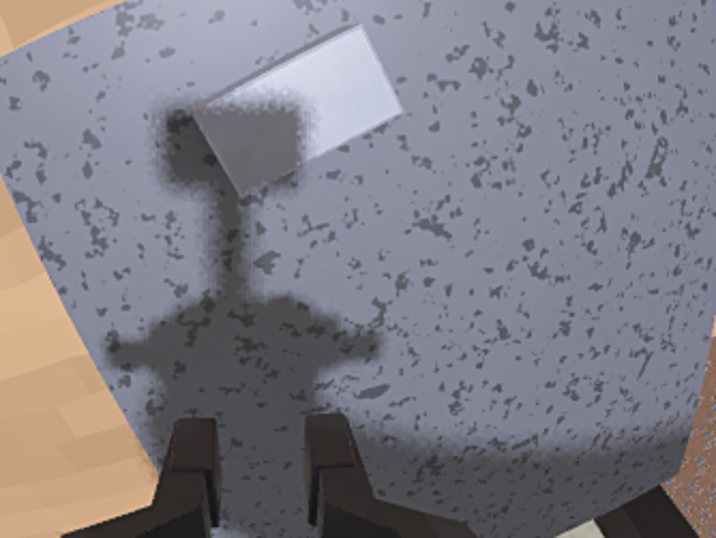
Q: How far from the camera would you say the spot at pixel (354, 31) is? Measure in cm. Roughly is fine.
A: about 17 cm
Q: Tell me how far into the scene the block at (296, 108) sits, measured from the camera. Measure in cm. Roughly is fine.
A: about 17 cm
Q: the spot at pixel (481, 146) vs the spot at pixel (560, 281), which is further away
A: the spot at pixel (560, 281)
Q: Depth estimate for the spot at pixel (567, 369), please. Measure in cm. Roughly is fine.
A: about 29 cm
